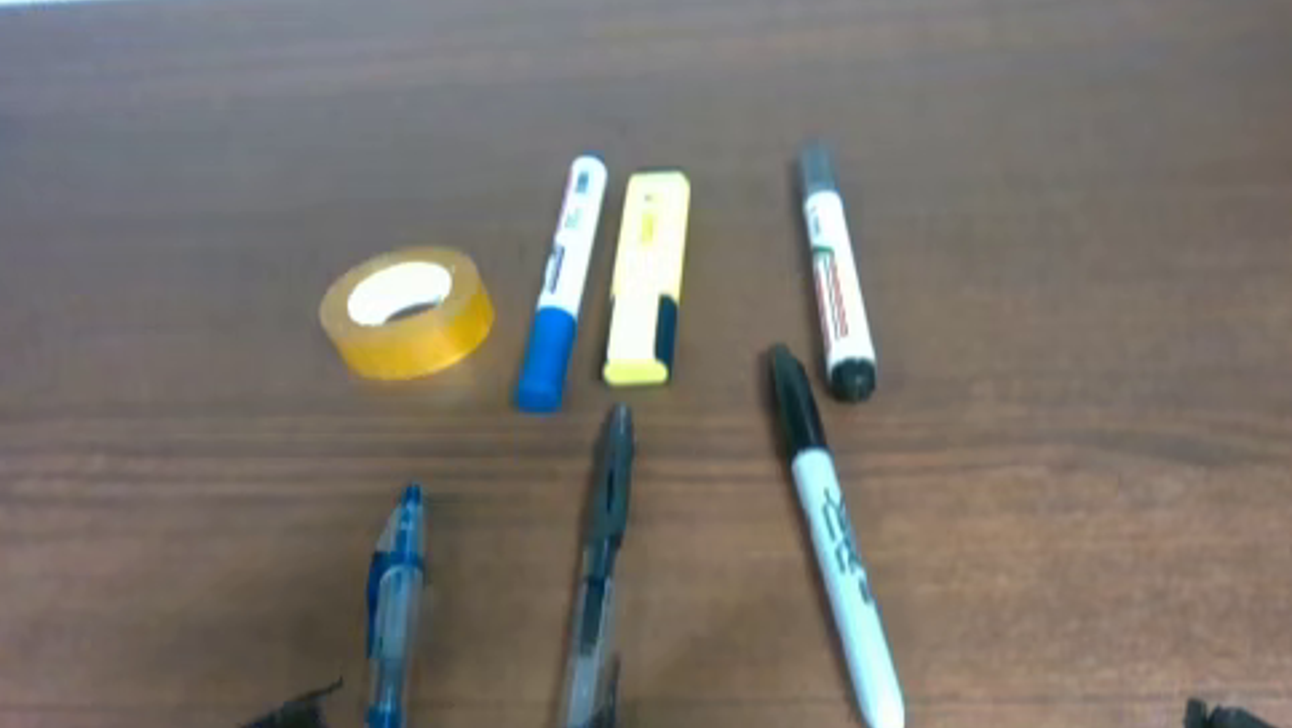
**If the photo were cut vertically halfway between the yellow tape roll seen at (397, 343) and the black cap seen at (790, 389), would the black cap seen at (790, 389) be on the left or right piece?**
Right.

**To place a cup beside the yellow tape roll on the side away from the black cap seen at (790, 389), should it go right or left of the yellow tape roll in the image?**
Left.

